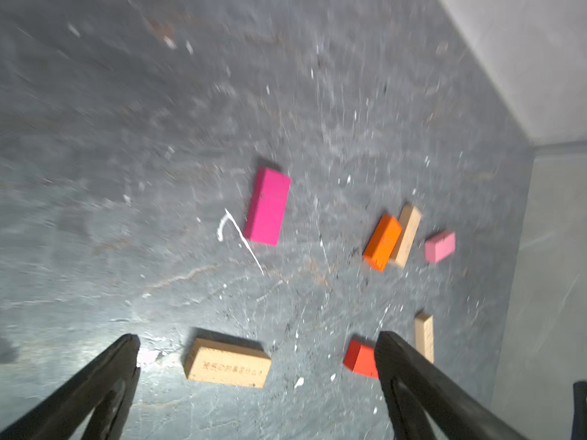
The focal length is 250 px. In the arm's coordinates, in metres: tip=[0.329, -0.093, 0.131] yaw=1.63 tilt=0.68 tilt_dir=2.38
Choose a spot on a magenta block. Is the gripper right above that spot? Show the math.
Magenta block: at (263, 228)
Going straight down, the gripper lands at: (183, 274)
Offset right in the image ≈ 0.065 m
Offset up in the image ≈ 0.033 m
Image right, in the arm's axes = (cos(yaw), sin(yaw)) = (cos(1.63), sin(1.63)) = (-0.059, 0.998)
Image up, in the arm's axes = (-sin(yaw), cos(yaw)) = (-0.998, -0.059)
Move = offset right · image right + offset up · image up = 0.065 · (-0.059, 0.998) + 0.033 · (-0.998, -0.059) = (-0.037, 0.063) m
Goal = tip + move = (0.329, -0.093) + (-0.037, 0.063) = (0.292, -0.030) m
Length of the move = √((-0.037)² + 0.063²) = 0.073 m
Lined up (within 0.02 m)? 0.073 ≥ 0.02, so no
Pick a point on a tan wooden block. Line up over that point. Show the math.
Tan wooden block: at (219, 362)
Going straight down, the gripper lands at: (183, 274)
Offset right in the image ≈ 0.025 m
Offset up in the image ≈ -0.070 m
Image right, in the arm's axes = (cos(yaw), sin(yaw)) = (cos(1.63), sin(1.63)) = (-0.059, 0.998)
Image up, in the arm's axes = (-sin(yaw), cos(yaw)) = (-0.998, -0.059)
Move = offset right · image right + offset up · image up = 0.025 · (-0.059, 0.998) + (-0.070) · (-0.998, -0.059) = (0.068, 0.029) m
Goal = tip + move = (0.329, -0.093) + (0.068, 0.029) = (0.397, -0.064) m
Length of the move = √(0.068² + 0.029²) = 0.074 m
Lined up before moving (within 0.02 m)? 0.074 ≥ 0.02, so no
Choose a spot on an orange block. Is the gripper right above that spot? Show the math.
Orange block: at (385, 237)
Going straight down, the gripper lands at: (183, 274)
Offset right in the image ≈ 0.239 m
Offset up in the image ≈ 0.014 m
Image right, in the arm's axes = (cos(yaw), sin(yaw)) = (cos(1.63), sin(1.63)) = (-0.059, 0.998)
Image up, in the arm's axes = (-sin(yaw), cos(yaw)) = (-0.998, -0.059)
Move = offset right · image right + offset up · image up = 0.239 · (-0.059, 0.998) + 0.014 · (-0.998, -0.059) = (-0.028, 0.238) m
Goal = tip + move = (0.329, -0.093) + (-0.028, 0.238) = (0.301, 0.145) m
Length of the move = √((-0.028)² + 0.238²) = 0.240 m
Lined up (within 0.02 m)? 0.240 ≥ 0.02, so no
